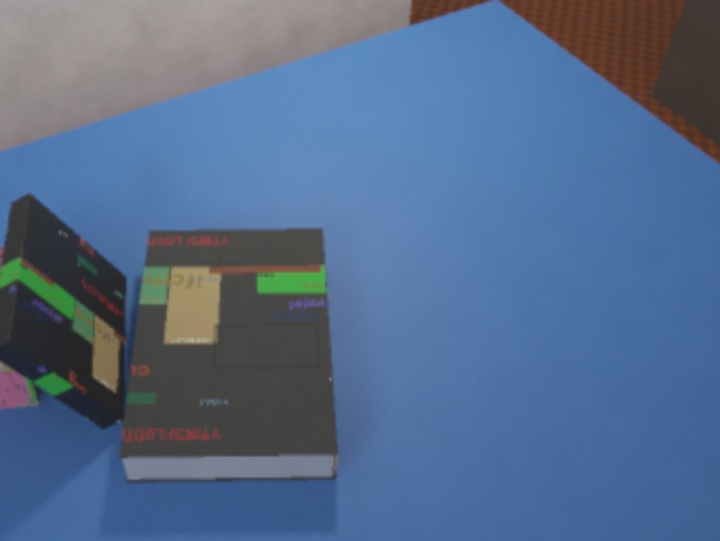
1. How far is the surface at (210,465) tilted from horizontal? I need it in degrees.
89
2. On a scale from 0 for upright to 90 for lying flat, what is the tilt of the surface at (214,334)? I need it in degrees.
90
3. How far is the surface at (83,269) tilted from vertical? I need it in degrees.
30
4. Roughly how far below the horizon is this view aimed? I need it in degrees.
47
